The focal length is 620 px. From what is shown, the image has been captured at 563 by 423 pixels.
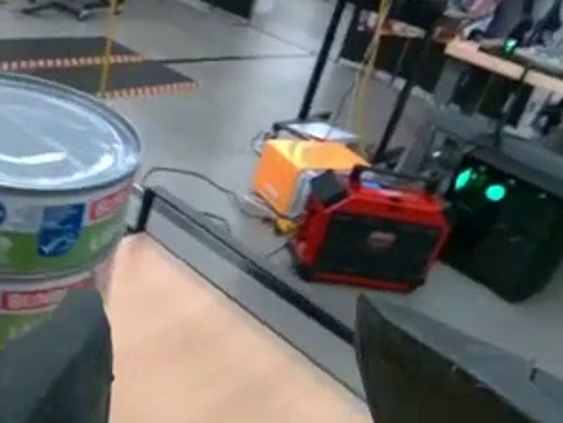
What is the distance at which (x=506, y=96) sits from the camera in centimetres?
317.7

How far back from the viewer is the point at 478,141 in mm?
3014

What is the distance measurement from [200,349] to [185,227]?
0.10 metres

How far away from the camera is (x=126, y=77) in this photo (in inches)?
151.89

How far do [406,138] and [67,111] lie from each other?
3.61 m

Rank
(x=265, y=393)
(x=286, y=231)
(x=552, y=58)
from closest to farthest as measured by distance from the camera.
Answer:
1. (x=265, y=393)
2. (x=286, y=231)
3. (x=552, y=58)

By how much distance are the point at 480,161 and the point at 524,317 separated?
69.1 centimetres

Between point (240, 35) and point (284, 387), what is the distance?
221.43 inches

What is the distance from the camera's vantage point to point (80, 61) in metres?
3.86

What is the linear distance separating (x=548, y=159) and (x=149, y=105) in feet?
6.78

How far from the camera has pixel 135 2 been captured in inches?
225.65

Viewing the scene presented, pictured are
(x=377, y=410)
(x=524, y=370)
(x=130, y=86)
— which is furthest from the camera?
(x=130, y=86)

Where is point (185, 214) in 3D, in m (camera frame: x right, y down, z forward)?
(-0.060, 0.002, 0.378)

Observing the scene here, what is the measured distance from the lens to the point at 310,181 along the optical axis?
2.43 m

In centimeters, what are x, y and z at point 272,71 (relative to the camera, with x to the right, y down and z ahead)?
(-8.5, -111.6, 495.2)

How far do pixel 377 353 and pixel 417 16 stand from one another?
3.21 meters

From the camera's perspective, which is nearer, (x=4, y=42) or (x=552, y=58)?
(x=552, y=58)

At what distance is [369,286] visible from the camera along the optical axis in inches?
97.42

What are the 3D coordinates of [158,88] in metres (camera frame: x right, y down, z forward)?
(-0.787, -0.783, 3.844)

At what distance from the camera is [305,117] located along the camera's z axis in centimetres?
372.1

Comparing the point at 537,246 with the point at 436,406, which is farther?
the point at 537,246

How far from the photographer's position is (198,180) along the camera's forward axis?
9.450 ft
